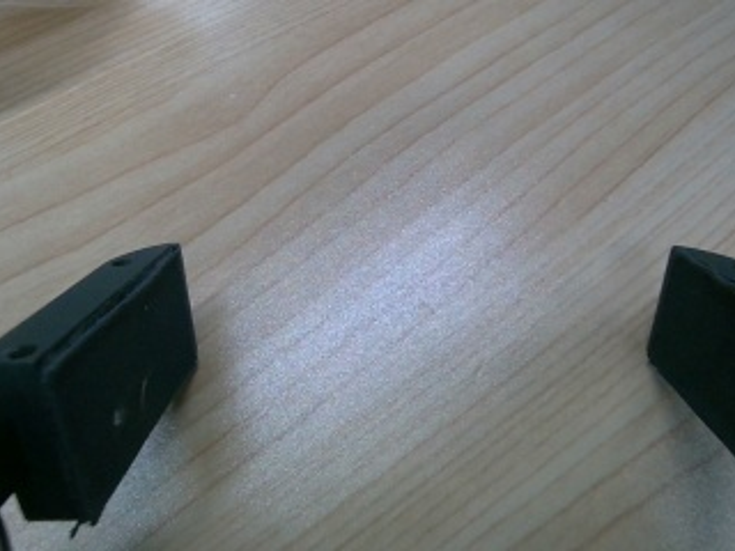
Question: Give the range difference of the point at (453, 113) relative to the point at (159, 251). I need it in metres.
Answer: How much farther the point at (453, 113) is than the point at (159, 251) from the camera: 0.038 metres.

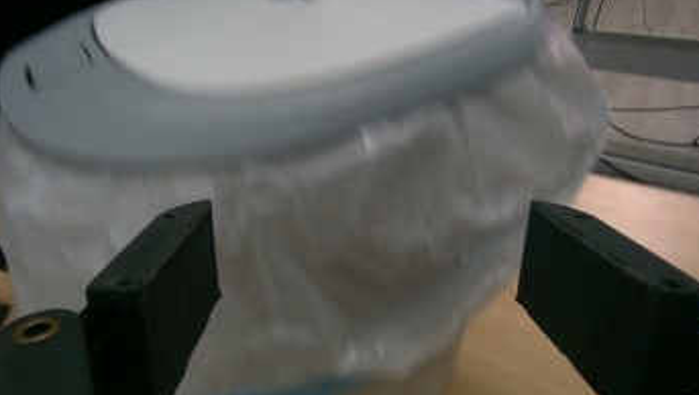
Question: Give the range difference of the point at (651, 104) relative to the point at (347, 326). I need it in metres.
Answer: How much farther the point at (651, 104) is than the point at (347, 326) from the camera: 1.811 metres.

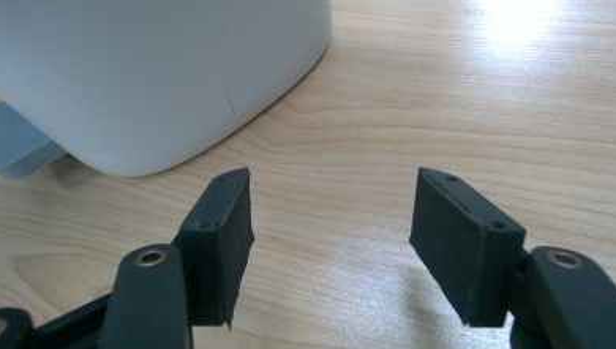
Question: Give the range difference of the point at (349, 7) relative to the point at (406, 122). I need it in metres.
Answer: How much farther the point at (349, 7) is than the point at (406, 122) from the camera: 0.074 metres.

